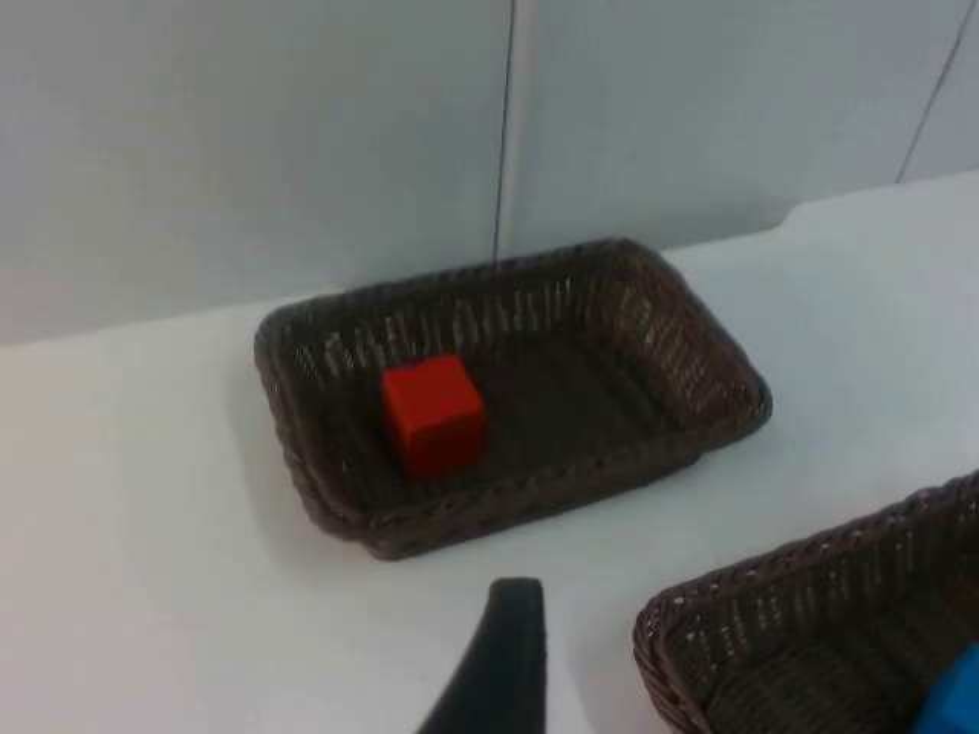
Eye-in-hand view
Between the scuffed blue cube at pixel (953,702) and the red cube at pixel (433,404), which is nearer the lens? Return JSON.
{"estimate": "scuffed blue cube"}
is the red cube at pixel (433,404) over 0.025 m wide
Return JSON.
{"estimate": true}
